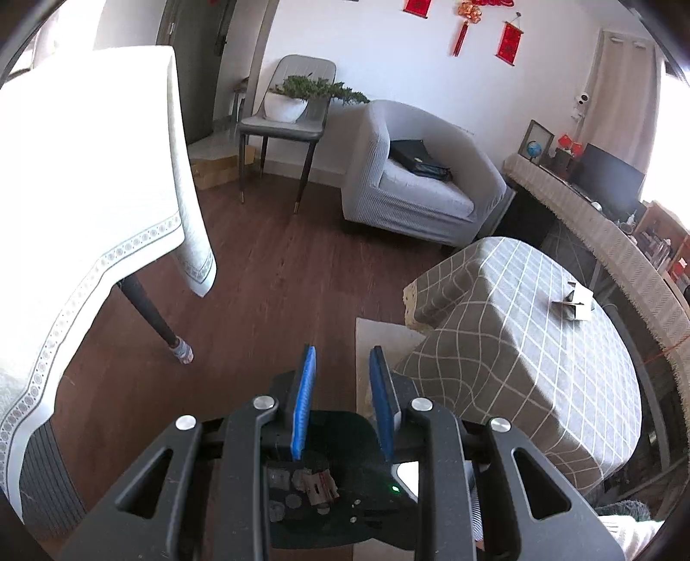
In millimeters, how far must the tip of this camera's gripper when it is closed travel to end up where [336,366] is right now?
662

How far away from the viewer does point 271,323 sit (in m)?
0.812

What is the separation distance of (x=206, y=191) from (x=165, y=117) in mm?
1258

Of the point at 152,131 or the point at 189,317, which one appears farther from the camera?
the point at 189,317

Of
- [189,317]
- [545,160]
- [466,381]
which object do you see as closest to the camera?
[466,381]

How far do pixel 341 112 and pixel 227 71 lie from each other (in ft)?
5.119

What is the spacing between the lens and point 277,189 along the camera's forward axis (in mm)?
1482

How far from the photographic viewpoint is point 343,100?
1.152 meters

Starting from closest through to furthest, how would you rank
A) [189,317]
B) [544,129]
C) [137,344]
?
[137,344] < [189,317] < [544,129]

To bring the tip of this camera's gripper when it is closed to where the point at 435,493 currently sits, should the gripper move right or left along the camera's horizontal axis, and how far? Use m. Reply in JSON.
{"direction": "right", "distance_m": 0.020}

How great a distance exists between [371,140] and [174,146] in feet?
2.646

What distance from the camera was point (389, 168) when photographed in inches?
42.56

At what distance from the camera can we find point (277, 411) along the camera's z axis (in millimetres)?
77

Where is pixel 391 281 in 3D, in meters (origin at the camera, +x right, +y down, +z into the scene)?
(0.203, -0.019, 1.107)

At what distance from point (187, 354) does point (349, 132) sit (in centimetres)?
144.6

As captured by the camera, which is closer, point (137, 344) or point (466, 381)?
point (466, 381)

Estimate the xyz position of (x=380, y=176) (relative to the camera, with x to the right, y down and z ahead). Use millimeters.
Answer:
(155, -451, 1026)

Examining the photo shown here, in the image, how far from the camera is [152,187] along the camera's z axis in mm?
252

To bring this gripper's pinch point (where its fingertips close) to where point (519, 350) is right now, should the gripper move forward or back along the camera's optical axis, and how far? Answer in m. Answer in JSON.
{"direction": "forward", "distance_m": 0.101}

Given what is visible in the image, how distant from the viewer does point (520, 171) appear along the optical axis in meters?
1.342

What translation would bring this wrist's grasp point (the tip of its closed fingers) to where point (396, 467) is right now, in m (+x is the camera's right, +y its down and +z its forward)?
(0.036, 0.086, 0.013)

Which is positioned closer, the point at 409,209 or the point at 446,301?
the point at 446,301

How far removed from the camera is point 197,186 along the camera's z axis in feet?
4.300

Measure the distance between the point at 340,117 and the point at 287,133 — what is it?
1.605 feet

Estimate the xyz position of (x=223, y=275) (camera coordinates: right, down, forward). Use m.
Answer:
(-0.438, -0.036, 0.899)

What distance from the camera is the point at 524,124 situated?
1247 millimetres

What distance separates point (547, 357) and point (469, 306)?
0.408ft
